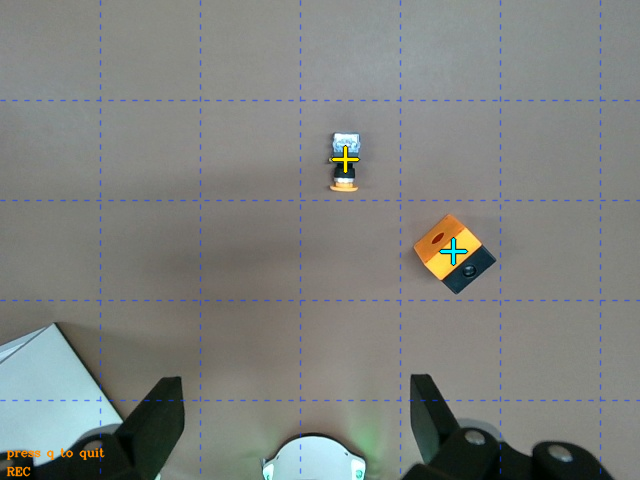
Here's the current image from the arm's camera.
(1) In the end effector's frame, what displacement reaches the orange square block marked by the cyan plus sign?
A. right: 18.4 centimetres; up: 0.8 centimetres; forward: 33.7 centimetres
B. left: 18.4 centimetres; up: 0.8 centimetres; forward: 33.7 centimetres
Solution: A
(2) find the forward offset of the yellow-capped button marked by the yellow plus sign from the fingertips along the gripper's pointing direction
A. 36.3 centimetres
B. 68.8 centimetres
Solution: A
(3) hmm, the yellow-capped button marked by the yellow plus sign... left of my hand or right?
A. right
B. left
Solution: A
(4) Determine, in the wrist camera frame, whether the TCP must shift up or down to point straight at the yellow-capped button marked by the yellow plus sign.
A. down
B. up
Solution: B
